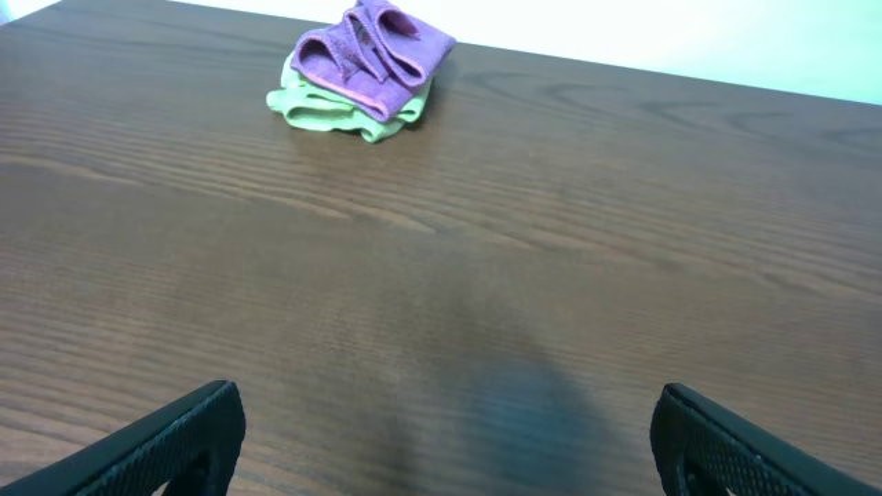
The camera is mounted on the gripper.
Question: Relative to the lime-green cloth at <317, 110>, is the gripper on the right?
Options: No | Yes
Answer: Yes

Question: Is it necessary for the purple cloth at <372, 57> to move right to become aligned with the motionless gripper?
Options: Yes | No
Answer: Yes

